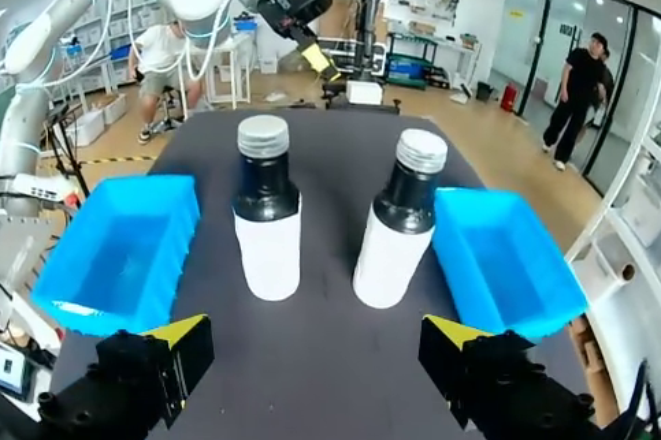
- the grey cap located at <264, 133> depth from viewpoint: 19.9 cm
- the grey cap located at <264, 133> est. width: 3.7 cm
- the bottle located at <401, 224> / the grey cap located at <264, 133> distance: 13.4 cm
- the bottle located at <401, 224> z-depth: 24.2 cm
